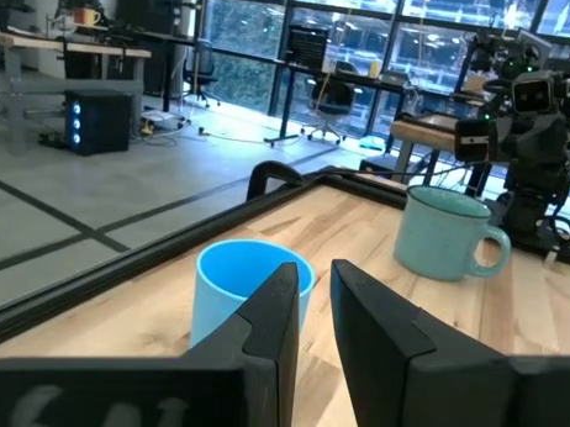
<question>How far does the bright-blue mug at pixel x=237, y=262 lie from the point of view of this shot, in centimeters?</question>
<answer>That's 32.7 centimeters.</answer>
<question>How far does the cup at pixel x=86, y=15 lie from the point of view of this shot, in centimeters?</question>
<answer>That's 320.5 centimeters.</answer>
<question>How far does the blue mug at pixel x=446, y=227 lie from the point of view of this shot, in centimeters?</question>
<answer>That's 49.3 centimeters.</answer>
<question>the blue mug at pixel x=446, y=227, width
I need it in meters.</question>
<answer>I'd say 0.138 meters.</answer>
